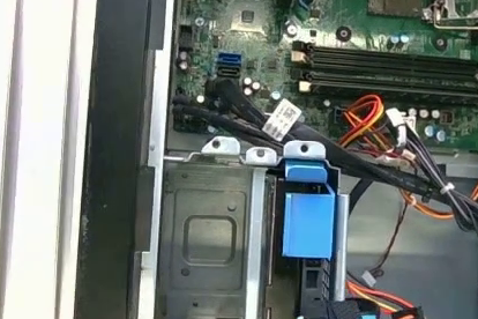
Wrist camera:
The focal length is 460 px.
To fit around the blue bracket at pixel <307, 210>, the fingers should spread 2 centimetres.
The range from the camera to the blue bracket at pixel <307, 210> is 19 centimetres.
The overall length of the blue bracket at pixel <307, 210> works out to 4 centimetres.
